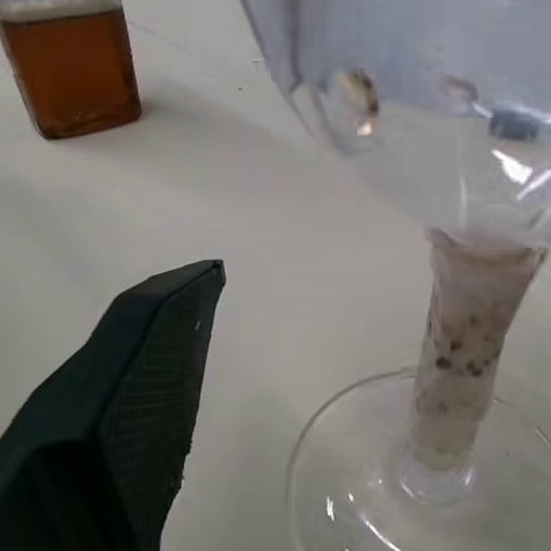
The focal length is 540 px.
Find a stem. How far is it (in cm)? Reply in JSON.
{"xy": [479, 287], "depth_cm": 8.7}
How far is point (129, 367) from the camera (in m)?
0.06
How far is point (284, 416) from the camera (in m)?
0.15
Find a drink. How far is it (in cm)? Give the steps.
Pixel: (91, 83)
Edge pixels: (60, 13), (82, 134)
Size in the image = sqrt((82 - 60)^2 + (134 - 13)^2) = 123 px
Real size: about 6.4 cm
Depth = focal length * real size / size in the image = 540 * 6.4 / 123 = 28.1 cm
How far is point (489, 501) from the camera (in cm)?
13.1
